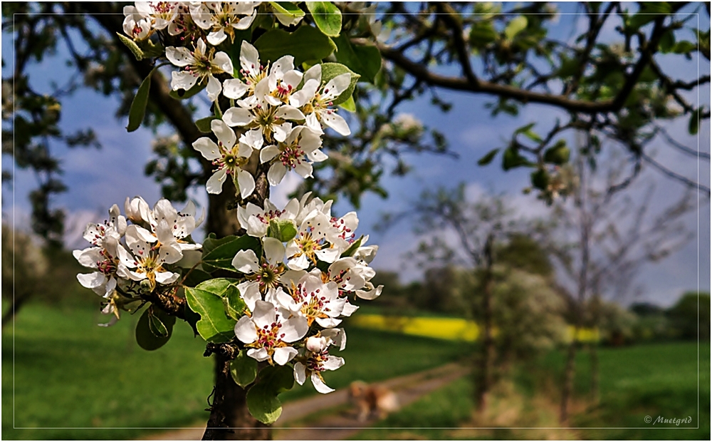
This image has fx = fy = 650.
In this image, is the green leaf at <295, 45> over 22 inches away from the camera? No.
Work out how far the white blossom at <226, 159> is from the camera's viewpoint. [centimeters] It's roughly 27.5 centimeters from the lens.
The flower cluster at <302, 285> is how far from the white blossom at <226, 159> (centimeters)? I get 6.3 centimeters.
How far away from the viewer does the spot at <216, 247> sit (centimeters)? About 27.6 centimeters.
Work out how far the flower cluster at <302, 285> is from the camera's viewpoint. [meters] About 0.265 meters from the camera.
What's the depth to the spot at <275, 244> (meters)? 0.264 meters, roughly.
